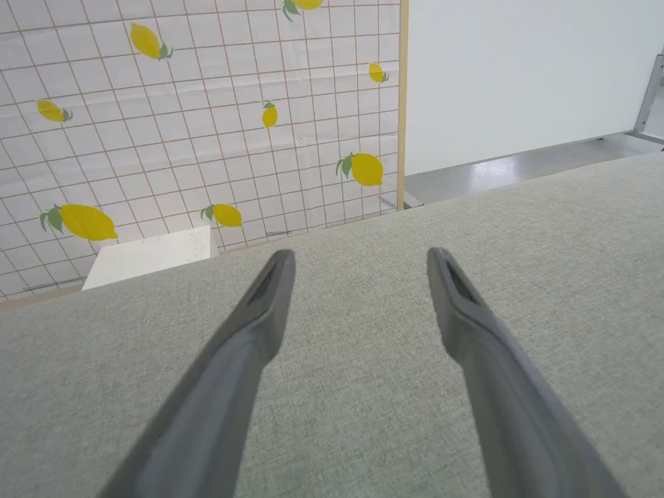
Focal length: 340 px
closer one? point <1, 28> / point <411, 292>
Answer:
point <411, 292>
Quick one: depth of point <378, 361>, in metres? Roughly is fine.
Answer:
0.17 metres
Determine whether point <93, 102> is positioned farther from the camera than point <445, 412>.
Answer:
yes
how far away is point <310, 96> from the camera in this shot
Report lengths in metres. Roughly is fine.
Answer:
0.66 metres
